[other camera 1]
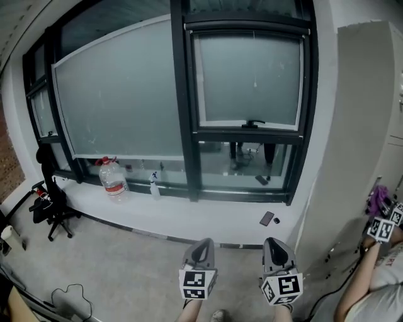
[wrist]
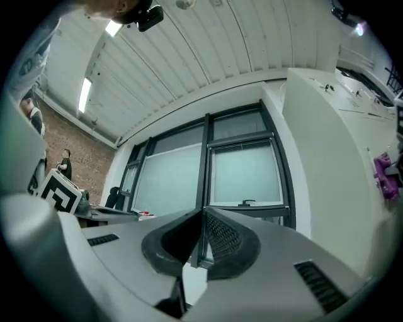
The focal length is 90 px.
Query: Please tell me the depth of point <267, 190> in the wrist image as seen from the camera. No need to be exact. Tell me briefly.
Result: Roughly 3 ft.
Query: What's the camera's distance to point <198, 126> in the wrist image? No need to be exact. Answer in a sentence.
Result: It's about 6 ft away.
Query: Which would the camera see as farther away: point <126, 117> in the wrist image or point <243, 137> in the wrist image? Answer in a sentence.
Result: Point <126, 117> in the wrist image is further.
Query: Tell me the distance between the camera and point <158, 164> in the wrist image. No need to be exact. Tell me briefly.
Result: About 6 ft.
